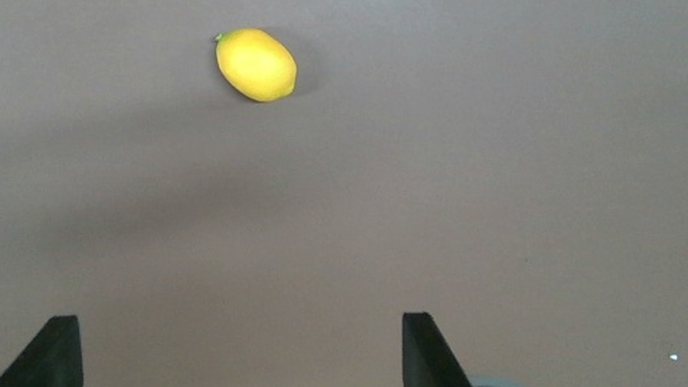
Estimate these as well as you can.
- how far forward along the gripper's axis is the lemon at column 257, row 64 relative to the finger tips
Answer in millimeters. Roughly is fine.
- roughly 377 mm
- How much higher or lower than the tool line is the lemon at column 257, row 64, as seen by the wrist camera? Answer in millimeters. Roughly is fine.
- 73 mm up
